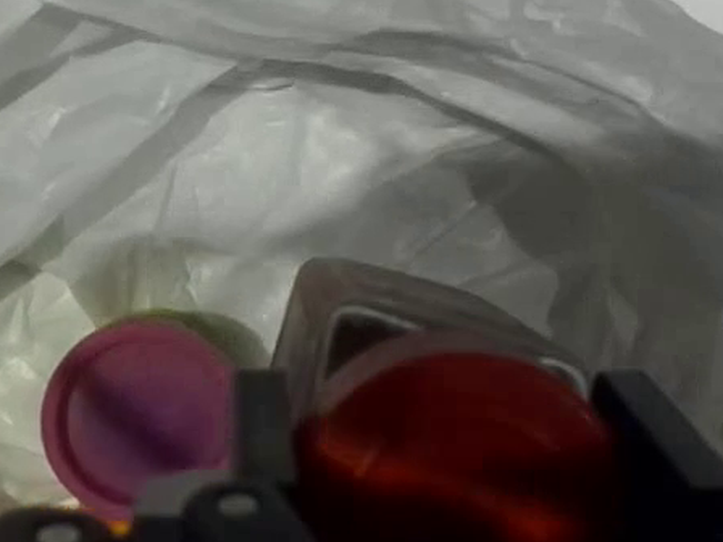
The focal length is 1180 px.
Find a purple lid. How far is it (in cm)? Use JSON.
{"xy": [134, 418], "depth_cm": 29.1}
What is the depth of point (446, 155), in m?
0.328
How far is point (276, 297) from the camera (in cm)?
33.4
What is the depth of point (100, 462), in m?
0.293
